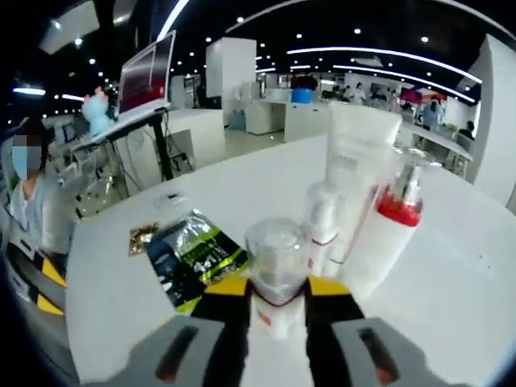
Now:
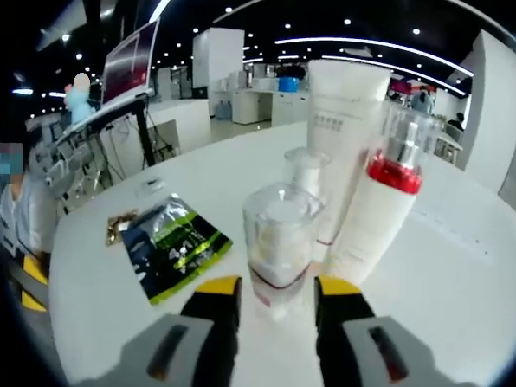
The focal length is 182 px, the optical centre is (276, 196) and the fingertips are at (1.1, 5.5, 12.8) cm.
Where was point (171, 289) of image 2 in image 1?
[195, 299]
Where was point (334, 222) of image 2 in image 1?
[346, 245]
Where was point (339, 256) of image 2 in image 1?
[349, 273]
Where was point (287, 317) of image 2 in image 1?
[288, 335]
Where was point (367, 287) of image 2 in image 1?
[371, 301]
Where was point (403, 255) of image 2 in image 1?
[409, 272]
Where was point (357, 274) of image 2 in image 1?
[363, 290]
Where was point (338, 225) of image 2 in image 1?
[349, 247]
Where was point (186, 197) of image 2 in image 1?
[207, 213]
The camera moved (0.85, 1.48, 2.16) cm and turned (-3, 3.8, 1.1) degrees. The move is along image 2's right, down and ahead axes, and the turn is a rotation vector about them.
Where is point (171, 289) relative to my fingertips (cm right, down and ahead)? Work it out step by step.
In image 1: (195, 299)
Lens distortion: too large to triangulate
Depth by eye ≈ 14.2 cm
Right of the camera ≈ -10.5 cm
Down from the camera ≈ 9.3 cm
From the fingertips = (right, down, depth) − fingertips = (-10.5, 9.3, 14.2) − (1.1, 5.5, 12.8) = (-11.6, 3.8, 1.4) cm
Would closing now pinch that exact spot? no
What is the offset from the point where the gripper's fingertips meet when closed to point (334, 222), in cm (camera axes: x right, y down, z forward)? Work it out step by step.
In image 1: (346, 245)
Lens distortion: too large to triangulate
Depth by eye ≈ 14.0 cm
Right of the camera ≈ 4.7 cm
Down from the camera ≈ 2.1 cm
From the fingertips = (right, down, depth) − fingertips = (4.7, 2.1, 14.0) − (1.1, 5.5, 12.8) = (3.6, -3.4, 1.2) cm
Would closing now pinch that exact spot? no
